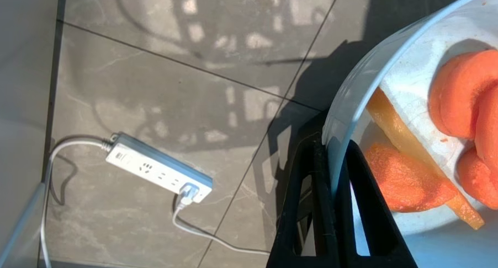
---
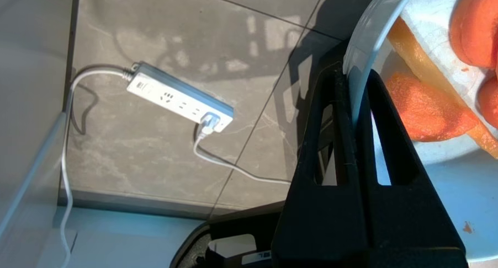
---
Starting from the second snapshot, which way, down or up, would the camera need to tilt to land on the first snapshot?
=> Up
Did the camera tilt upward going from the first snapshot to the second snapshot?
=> No
